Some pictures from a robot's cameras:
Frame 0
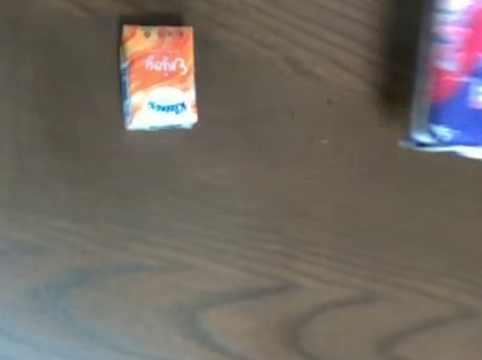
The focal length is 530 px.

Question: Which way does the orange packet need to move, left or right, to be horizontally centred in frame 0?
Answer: right

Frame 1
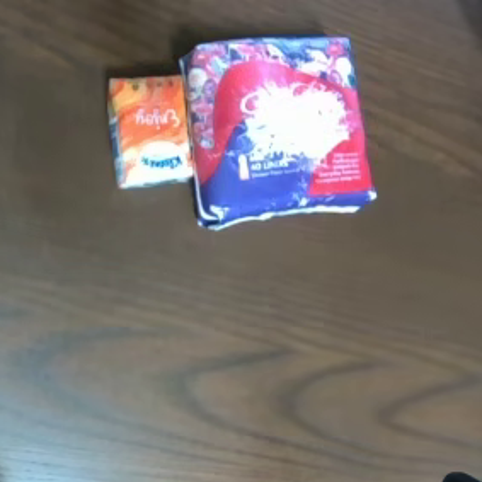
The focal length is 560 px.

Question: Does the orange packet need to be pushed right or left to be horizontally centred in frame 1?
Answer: right

